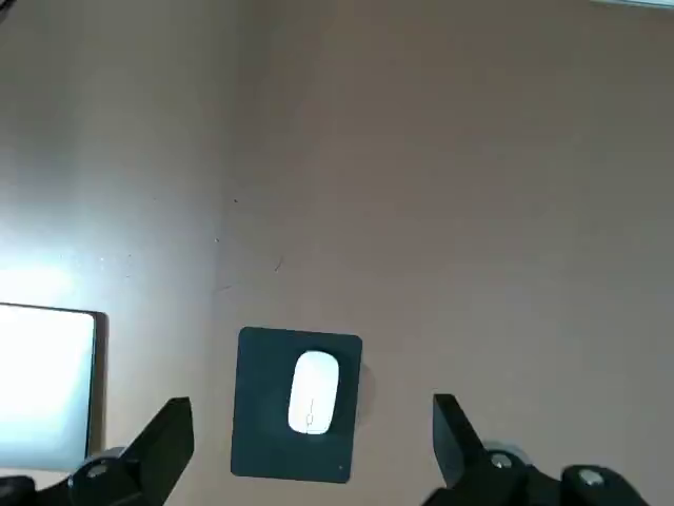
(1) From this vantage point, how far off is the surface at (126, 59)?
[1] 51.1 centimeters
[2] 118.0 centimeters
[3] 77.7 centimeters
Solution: 1
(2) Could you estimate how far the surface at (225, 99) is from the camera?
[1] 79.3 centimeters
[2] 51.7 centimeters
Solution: 2
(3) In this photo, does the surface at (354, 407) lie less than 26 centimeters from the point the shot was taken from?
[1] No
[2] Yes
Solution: 1
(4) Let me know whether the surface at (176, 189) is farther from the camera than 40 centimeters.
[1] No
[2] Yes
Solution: 2
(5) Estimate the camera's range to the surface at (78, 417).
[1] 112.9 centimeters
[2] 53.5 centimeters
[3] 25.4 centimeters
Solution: 2
